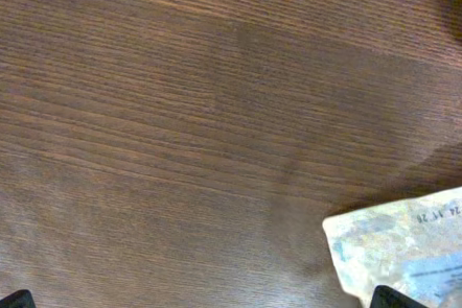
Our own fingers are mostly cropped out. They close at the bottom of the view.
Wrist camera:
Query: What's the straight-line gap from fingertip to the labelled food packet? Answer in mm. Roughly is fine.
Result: About 223 mm
